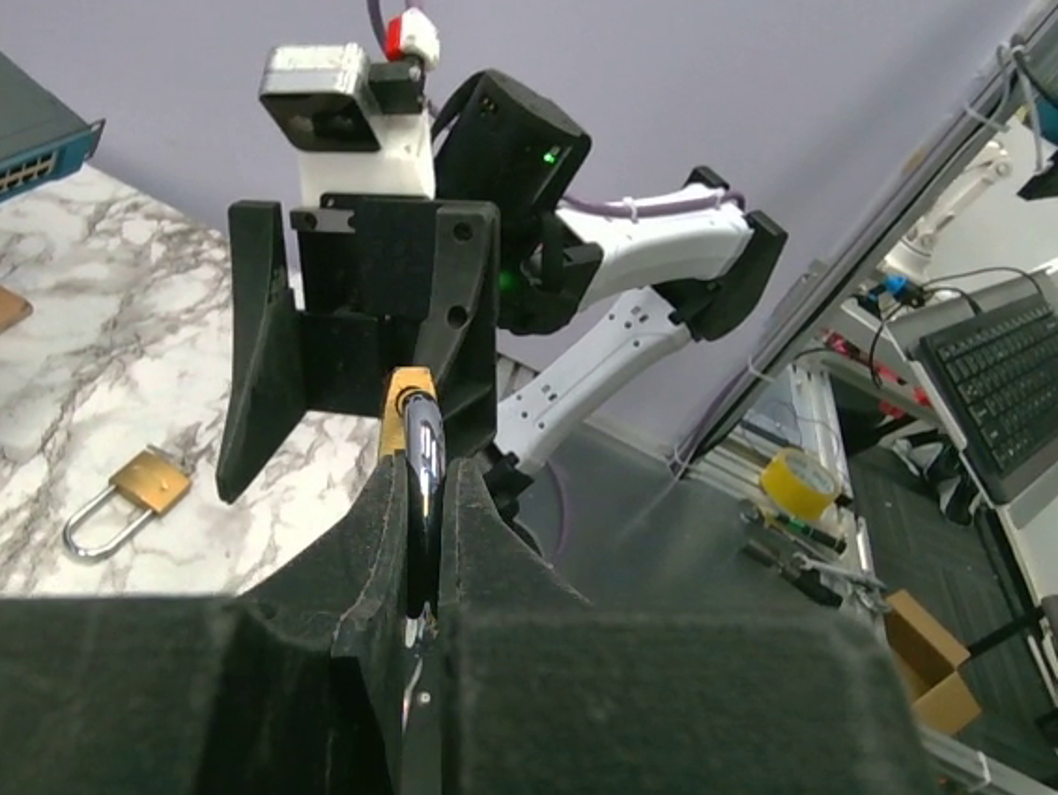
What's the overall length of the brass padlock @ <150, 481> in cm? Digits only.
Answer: 11.2
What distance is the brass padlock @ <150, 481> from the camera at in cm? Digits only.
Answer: 66.5
